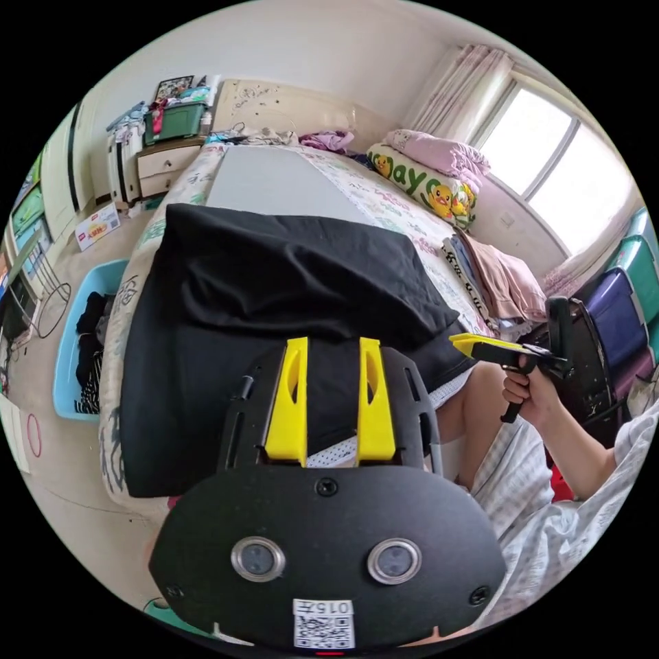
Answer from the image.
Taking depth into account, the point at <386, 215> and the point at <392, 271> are 0.410 m apart.
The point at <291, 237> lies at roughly 0.299 m from the camera.
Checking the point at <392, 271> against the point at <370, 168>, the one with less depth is the point at <392, 271>.
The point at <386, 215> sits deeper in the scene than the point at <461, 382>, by 0.292 m.
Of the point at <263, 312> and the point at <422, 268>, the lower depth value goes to the point at <263, 312>.
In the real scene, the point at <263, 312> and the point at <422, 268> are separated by 0.379 m, point to point.
